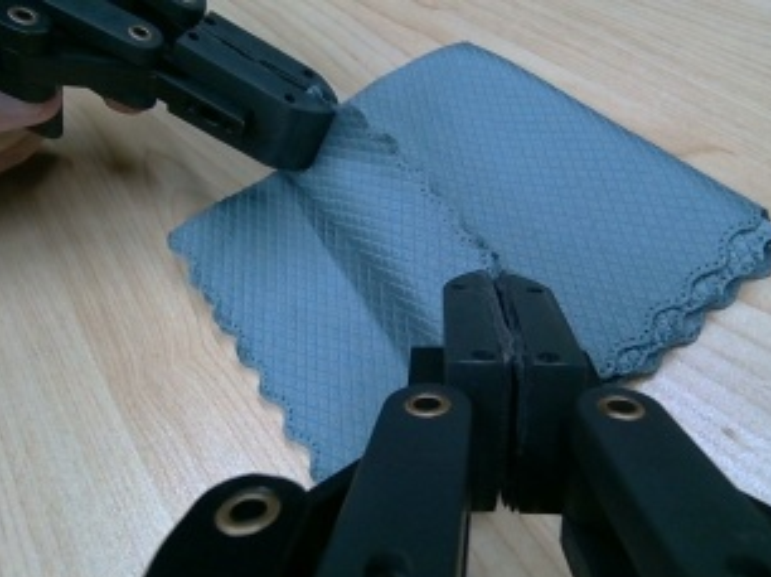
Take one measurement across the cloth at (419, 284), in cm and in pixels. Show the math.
Actual span ≈ 12.2 cm
Edge pixels: (262, 383), (647, 143)
Span in pixels = √((647 - 262)² + (383 - 143)²) = 454 px
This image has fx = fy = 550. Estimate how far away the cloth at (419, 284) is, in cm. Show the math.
Depth = focal length · actual span / span in pixels = 550 · 12.2 / 454 = 14.8 cm
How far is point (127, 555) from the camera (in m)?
0.122
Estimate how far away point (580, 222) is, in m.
0.141
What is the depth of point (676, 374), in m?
0.124
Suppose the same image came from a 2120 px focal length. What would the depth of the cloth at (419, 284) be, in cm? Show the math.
Depth = focal length · actual span / span in pixels = 2120 · 12.2 / 454 = 57.0 cm
